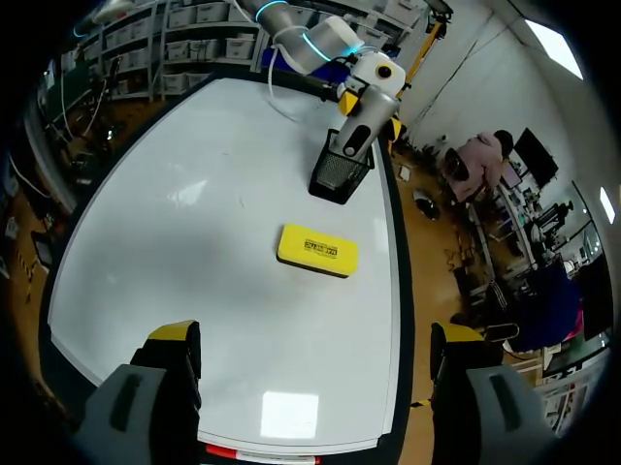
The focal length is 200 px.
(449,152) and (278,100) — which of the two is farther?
(449,152)

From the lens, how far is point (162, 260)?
21.9 centimetres

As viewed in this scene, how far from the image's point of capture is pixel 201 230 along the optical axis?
0.259 metres

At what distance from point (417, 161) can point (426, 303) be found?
1.895 metres

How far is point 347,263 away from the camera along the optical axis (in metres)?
0.275

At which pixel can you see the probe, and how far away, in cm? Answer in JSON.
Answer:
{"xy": [355, 135], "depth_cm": 25.2}

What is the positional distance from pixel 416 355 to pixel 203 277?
1367mm

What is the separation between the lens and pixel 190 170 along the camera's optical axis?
11.78 inches

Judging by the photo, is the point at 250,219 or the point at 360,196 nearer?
the point at 250,219

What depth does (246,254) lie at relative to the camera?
0.868ft

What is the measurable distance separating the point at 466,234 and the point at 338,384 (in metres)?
2.404

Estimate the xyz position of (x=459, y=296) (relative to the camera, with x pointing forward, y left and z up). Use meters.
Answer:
(1.415, -1.261, -0.525)

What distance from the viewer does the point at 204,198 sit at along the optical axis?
0.284m

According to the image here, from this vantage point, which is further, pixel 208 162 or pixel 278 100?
pixel 278 100

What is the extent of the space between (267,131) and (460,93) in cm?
276.9

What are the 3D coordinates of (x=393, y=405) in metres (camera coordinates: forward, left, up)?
(0.210, -0.115, -0.250)

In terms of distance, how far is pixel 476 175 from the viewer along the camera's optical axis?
122.9 cm

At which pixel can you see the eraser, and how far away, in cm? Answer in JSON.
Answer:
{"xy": [317, 249], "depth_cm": 27.2}

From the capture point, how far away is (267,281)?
256mm
